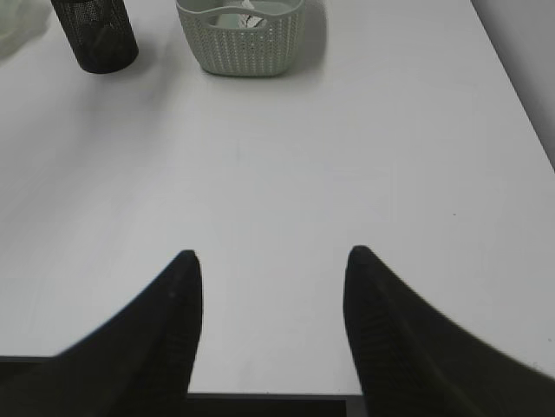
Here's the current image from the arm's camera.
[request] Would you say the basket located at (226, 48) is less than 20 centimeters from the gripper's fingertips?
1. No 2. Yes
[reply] 1. No
